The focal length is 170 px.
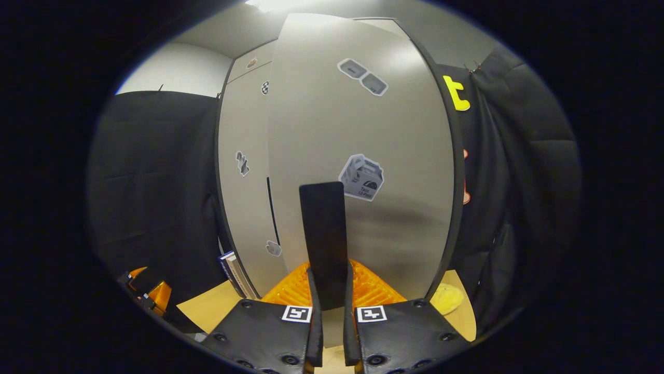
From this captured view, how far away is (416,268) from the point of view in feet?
0.496

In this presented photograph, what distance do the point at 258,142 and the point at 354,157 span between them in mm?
112

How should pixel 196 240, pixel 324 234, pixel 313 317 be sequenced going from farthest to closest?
pixel 196 240, pixel 324 234, pixel 313 317

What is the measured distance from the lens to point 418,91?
12.2cm

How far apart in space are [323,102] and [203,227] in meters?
0.565

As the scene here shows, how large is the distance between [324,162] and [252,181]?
9.3 centimetres

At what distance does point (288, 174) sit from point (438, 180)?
14.6cm

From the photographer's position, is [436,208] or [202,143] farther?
[202,143]

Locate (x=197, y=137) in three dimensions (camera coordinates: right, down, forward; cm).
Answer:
(-47.2, -21.1, 40.5)

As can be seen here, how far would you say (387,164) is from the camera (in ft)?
0.471

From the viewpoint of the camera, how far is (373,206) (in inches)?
5.94

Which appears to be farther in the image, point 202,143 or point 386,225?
point 202,143

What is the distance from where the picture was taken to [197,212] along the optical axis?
16.29 inches

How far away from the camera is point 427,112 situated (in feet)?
0.413

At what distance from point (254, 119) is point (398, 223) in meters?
0.208

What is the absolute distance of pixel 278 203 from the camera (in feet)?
0.536

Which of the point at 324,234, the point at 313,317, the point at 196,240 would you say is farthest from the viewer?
the point at 196,240

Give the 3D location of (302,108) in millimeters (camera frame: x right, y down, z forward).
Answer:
(-32, -96, 150)

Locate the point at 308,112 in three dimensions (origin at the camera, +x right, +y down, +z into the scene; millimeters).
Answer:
(-25, -89, 149)

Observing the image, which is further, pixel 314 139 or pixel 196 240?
pixel 196 240

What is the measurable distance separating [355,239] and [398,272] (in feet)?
0.235

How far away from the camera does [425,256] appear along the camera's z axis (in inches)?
5.80

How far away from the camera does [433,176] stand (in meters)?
0.136
